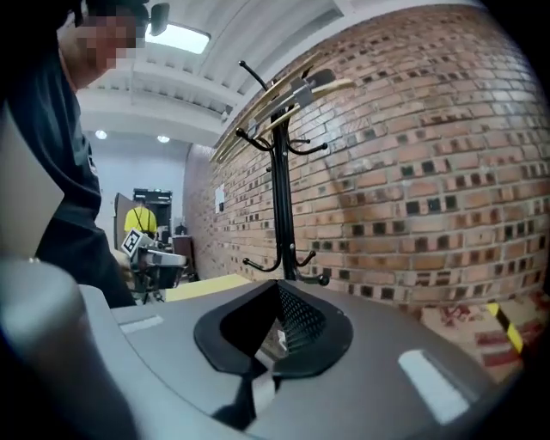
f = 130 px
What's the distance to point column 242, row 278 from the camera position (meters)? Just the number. 1.012
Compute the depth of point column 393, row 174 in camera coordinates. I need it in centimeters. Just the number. 34.7
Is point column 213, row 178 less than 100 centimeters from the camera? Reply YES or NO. NO
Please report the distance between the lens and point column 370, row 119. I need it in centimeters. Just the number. 37.9
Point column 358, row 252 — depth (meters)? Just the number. 0.436
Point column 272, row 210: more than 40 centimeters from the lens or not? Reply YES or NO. YES
